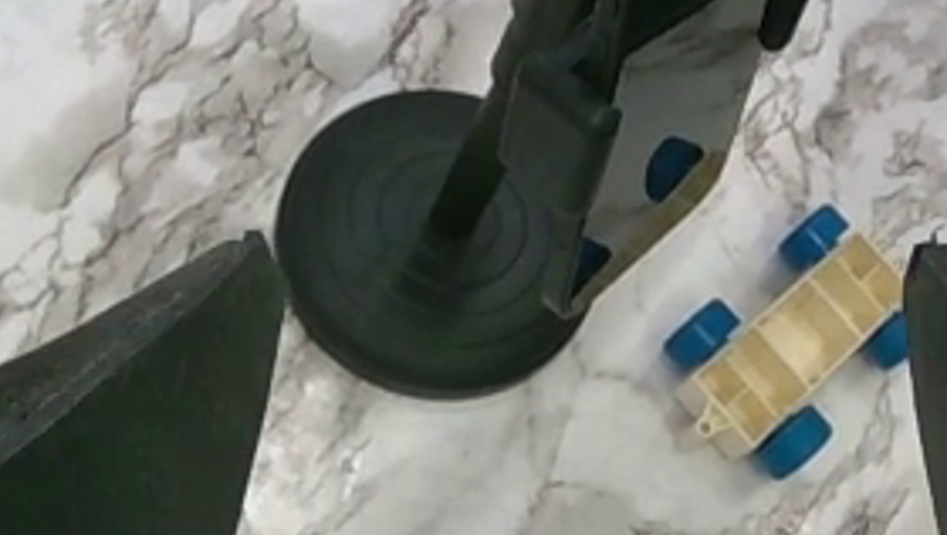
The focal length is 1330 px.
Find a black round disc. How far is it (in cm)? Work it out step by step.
Position in the image: (427, 316)
Opposite edges: (336, 118), (494, 390)
Apparent size = √((494 − 336)² + (390 − 118)²) = 315 px
True size ≈ 10.9 cm
Distance from the camera = focal length × true size / apparent size = 1330 × 10.9 / 315 = 46.0 cm
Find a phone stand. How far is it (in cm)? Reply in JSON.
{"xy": [427, 221], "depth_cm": 44.8}
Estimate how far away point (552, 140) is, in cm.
29.4
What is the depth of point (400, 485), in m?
0.42
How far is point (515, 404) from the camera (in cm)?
44.5
